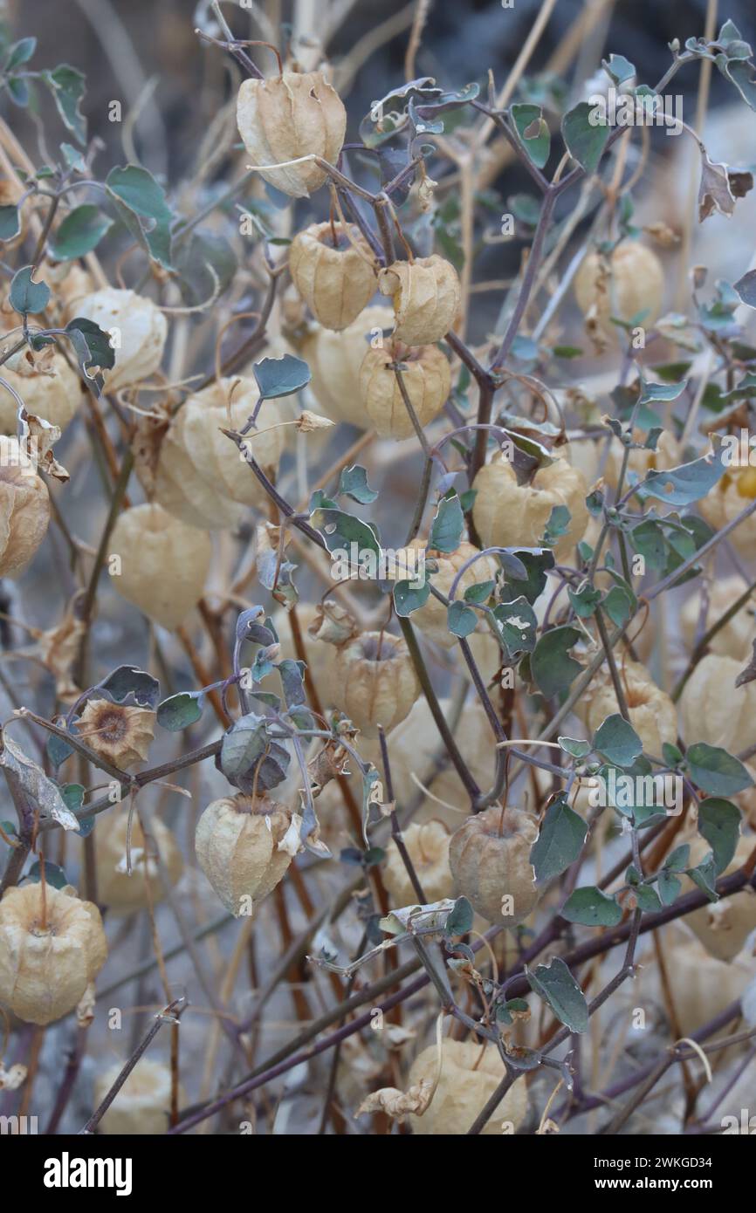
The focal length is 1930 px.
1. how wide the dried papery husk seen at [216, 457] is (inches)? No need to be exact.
About 1 in
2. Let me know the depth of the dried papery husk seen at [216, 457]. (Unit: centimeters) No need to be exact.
About 39 cm
